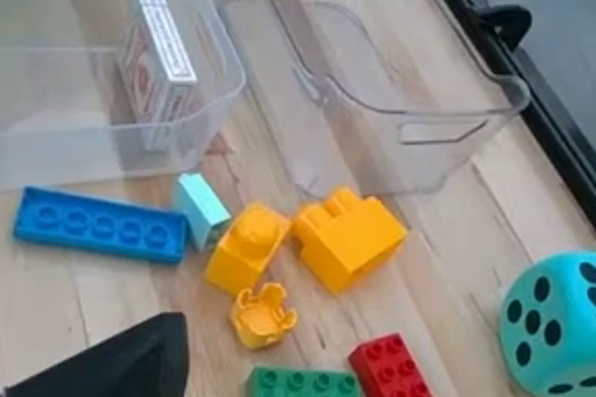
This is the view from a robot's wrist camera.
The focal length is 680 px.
Looking from the bottom of the picture upward, is the cyan die @ column 576, row 300 seen earlier than the long blue brick @ column 73, row 222?
A: no
B: yes
Answer:
B: yes
To slide the long blue brick @ column 73, row 222 away from the cyan die @ column 576, row 300, which way do I push it, right or left, from the camera's view?
A: right
B: left
Answer:
B: left
Which way, right or left in the camera view, would the cyan die @ column 576, row 300 need to slide to close the horizontal gap with the long blue brick @ column 73, row 222?
A: left
B: right
Answer:
A: left
